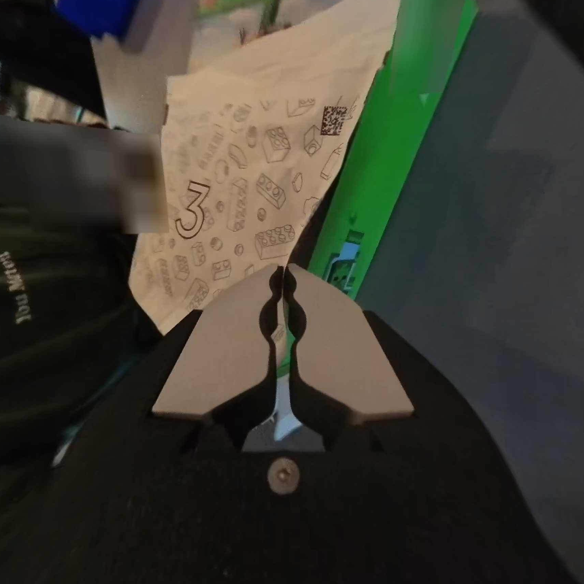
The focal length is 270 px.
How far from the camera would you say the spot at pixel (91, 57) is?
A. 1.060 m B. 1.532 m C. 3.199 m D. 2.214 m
A
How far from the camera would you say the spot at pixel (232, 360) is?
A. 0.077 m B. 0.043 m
A
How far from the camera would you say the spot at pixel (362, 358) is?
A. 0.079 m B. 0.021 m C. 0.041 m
A
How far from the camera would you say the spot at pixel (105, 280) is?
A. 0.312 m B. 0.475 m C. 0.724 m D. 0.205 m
B
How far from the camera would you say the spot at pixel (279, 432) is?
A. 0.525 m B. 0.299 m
B
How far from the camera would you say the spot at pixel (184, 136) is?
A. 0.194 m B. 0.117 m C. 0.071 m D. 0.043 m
A
